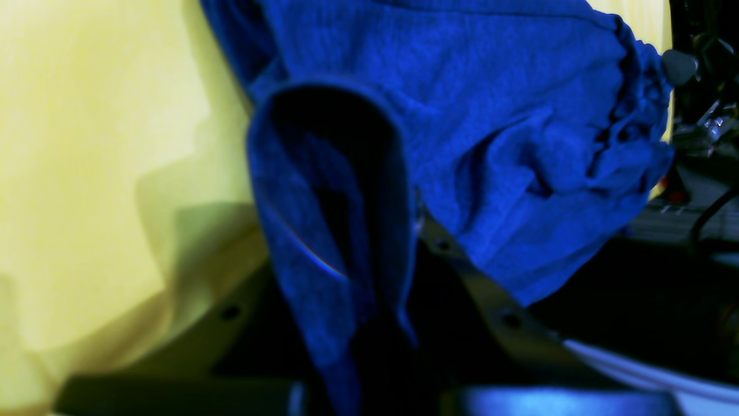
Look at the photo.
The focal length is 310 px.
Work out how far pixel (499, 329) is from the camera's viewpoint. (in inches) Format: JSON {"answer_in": 2.4}
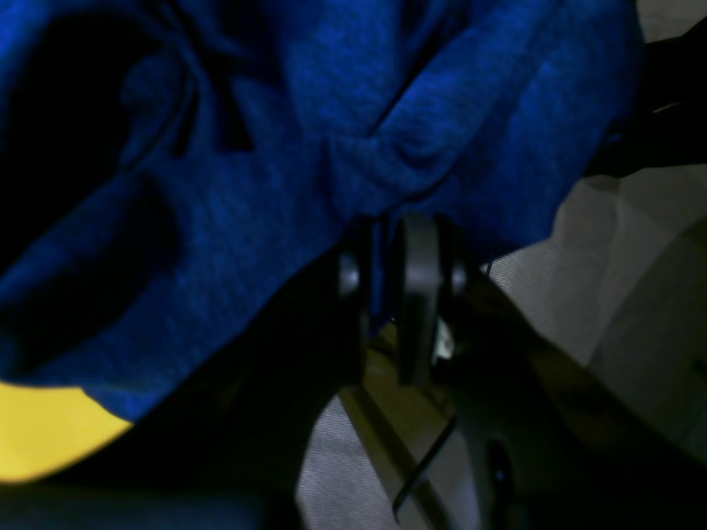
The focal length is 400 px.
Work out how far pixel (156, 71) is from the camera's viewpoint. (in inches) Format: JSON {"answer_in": 4.8}
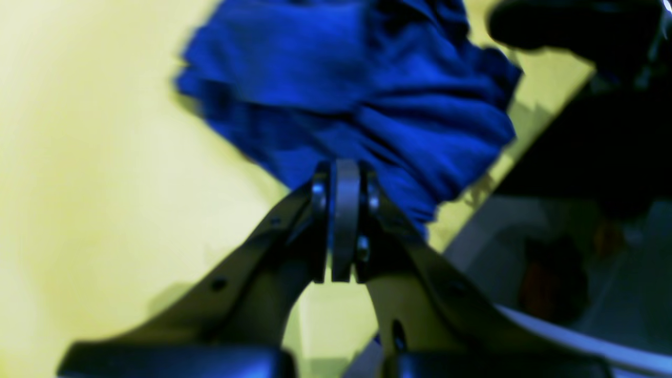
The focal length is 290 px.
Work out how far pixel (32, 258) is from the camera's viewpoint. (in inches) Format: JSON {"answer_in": 5.6}
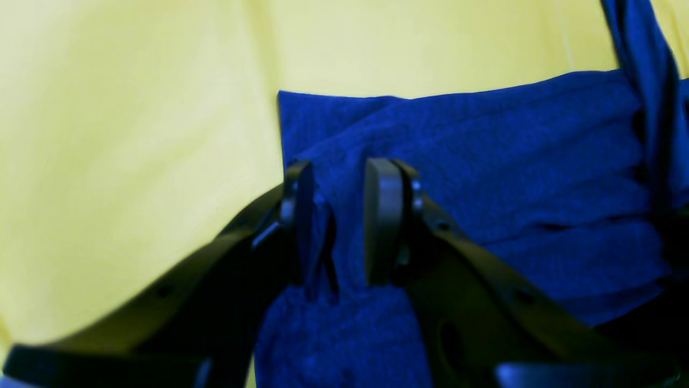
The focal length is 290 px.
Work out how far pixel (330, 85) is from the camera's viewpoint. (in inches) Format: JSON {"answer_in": 7.9}
